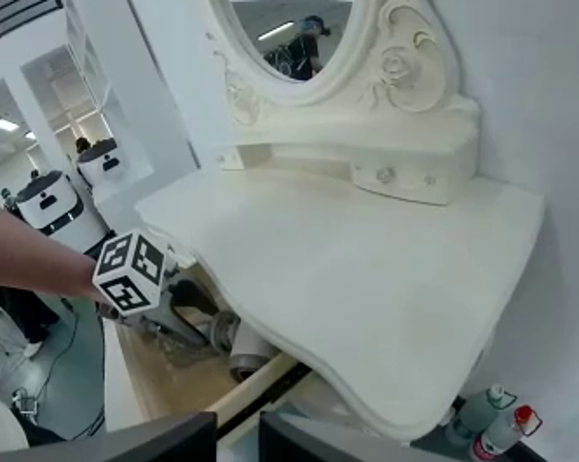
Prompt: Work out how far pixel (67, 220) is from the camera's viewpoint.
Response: 1.949 metres.

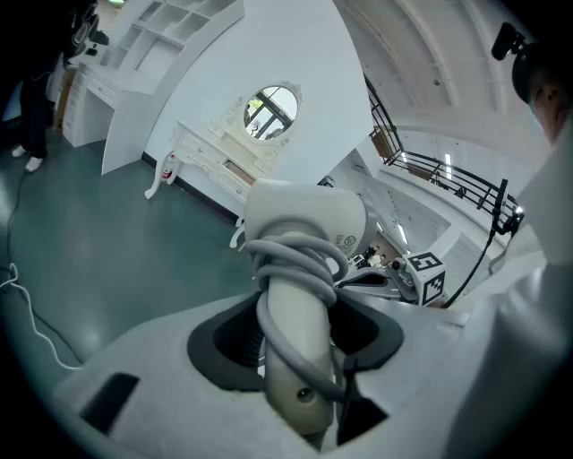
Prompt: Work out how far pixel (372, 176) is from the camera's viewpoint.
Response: 2.990 metres.

